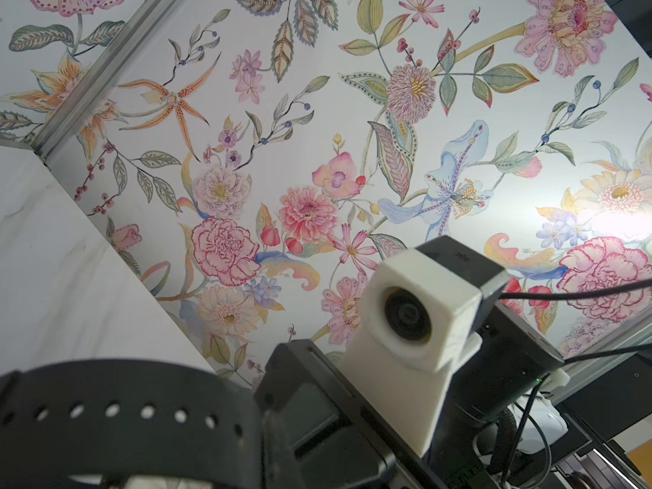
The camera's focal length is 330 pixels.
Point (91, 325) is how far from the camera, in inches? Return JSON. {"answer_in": 17.2}
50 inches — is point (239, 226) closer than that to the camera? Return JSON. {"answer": true}
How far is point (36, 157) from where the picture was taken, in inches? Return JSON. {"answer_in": 22.1}
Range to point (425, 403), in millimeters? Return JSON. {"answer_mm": 137}
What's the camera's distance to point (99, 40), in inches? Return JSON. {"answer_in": 22.6}
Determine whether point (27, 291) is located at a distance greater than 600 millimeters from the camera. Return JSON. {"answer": false}
